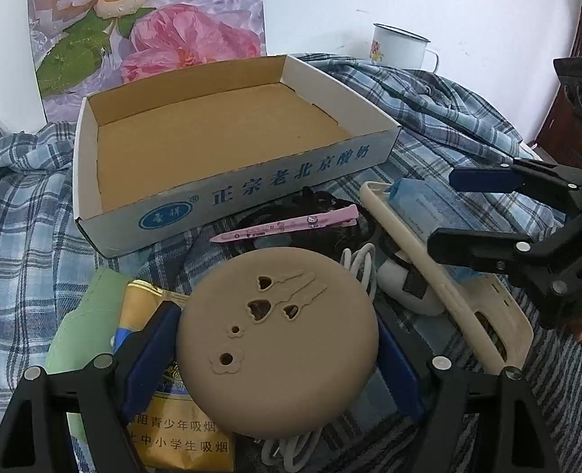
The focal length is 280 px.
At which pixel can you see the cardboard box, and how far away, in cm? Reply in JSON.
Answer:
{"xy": [229, 139], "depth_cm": 22.2}

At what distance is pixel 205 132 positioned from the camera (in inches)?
8.89

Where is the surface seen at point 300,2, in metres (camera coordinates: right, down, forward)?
(0.023, -0.381, 0.329)

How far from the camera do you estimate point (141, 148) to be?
0.203 meters

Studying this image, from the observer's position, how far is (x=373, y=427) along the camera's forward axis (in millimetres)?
100

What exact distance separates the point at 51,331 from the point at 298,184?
186mm

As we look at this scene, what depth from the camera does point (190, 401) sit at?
3.35 inches

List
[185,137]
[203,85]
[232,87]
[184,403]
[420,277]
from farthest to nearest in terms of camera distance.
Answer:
[232,87] → [203,85] → [185,137] → [420,277] → [184,403]

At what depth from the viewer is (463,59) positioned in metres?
0.613

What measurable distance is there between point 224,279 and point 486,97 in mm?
1274

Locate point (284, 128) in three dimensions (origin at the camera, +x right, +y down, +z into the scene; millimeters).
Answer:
(-5, -101, 244)

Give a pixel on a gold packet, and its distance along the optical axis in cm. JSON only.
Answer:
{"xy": [180, 437], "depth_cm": 7.5}

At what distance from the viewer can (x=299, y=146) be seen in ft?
0.750

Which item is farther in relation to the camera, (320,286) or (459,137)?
(459,137)

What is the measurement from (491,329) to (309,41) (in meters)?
0.490

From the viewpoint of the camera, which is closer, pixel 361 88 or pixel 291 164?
pixel 291 164

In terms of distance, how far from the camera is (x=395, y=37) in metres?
0.336

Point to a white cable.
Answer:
[296, 449]

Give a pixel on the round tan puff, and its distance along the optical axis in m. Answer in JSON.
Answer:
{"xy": [278, 334], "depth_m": 0.094}

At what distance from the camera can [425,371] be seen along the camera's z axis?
6.9 centimetres

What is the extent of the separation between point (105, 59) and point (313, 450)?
386 millimetres
